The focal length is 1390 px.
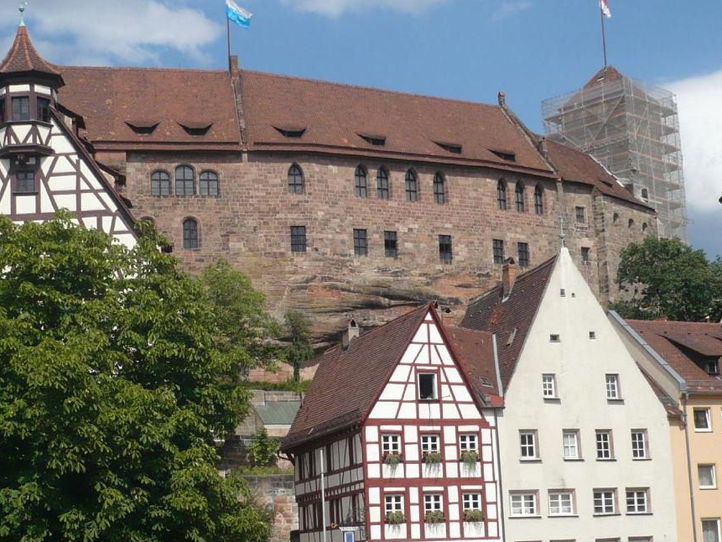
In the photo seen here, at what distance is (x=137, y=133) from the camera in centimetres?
7221

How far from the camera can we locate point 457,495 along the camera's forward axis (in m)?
43.5

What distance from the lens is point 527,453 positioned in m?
45.2

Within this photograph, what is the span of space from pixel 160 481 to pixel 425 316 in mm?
23741

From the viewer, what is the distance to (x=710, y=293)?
239 ft

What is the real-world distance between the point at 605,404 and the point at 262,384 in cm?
1954

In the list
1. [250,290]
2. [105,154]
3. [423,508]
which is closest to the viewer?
[423,508]

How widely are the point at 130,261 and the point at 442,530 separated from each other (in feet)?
74.2

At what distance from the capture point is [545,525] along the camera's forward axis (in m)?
44.5

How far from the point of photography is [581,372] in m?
46.9

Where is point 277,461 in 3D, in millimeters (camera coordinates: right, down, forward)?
(-3210, 7343, 53364)

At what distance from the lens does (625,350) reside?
156 feet

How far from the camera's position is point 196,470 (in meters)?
20.9

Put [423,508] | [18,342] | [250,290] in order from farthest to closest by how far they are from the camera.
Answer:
[250,290], [423,508], [18,342]

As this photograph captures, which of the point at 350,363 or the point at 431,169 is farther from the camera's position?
the point at 431,169

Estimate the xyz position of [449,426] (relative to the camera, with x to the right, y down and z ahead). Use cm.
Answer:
(282, 495, 4411)

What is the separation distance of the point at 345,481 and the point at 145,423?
24.1 metres

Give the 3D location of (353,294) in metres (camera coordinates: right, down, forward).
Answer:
(-0.42, 1.30, 75.36)

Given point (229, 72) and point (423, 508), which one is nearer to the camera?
point (423, 508)

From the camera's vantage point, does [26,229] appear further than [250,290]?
No

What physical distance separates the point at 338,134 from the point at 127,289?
2190 inches

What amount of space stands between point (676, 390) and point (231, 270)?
2353 centimetres

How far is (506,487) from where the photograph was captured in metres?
44.3
